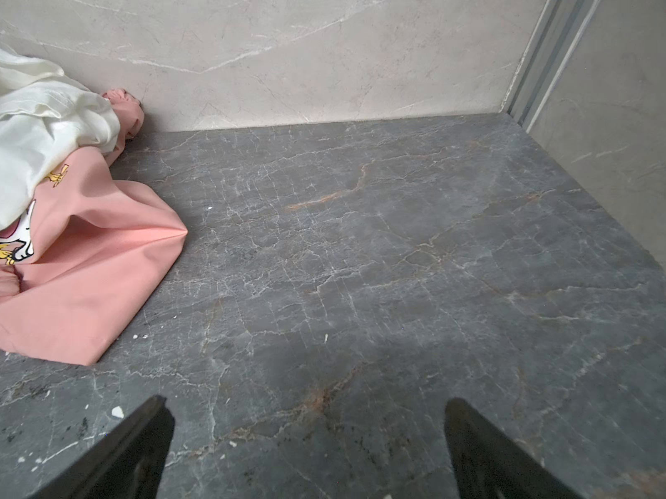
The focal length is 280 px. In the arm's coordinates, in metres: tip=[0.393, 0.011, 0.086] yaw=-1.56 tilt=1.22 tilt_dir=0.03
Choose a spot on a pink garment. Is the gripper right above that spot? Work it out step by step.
Pink garment: pixel (92, 245)
Spot straight below the gripper: (313, 453)
Gap right in the image ≈ -0.174 m
Gap up in the image ≈ 0.129 m
Image right, in the arm's axes = (cos(yaw), sin(yaw)) = (cos(-1.56), sin(-1.56)) = (0.011, -1.000)
Image up, in the arm's axes = (-sin(yaw), cos(yaw)) = (1.000, 0.011)
Move = gap right · image right + gap up · image up = -0.174 · (0.011, -1.000) + 0.129 · (1.000, 0.011) = (0.127, 0.175) m
Target = tip + move = (0.393, 0.011) + (0.127, 0.175) = (0.520, 0.186) m
Distance to move = √(0.127² + 0.175²) = 0.216 m
Lined up (within 0.02 m)? 0.216 ≥ 0.02, so no
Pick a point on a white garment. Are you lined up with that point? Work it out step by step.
White garment: pixel (9, 115)
Spot straight below the gripper: (313, 453)
Gap right in the image ≈ -0.250 m
Gap up in the image ≈ 0.213 m
Image right, in the arm's axes = (cos(yaw), sin(yaw)) = (cos(-1.56), sin(-1.56)) = (0.011, -1.000)
Image up, in the arm's axes = (-sin(yaw), cos(yaw)) = (1.000, 0.011)
Move = gap right · image right + gap up · image up = -0.250 · (0.011, -1.000) + 0.213 · (1.000, 0.011) = (0.210, 0.252) m
Target = tip + move = (0.393, 0.011) + (0.210, 0.252) = (0.603, 0.263) m
Distance to move = √(0.210² + 0.252²) = 0.328 m
Lined up (within 0.02 m)? 0.328 ≥ 0.02, so no
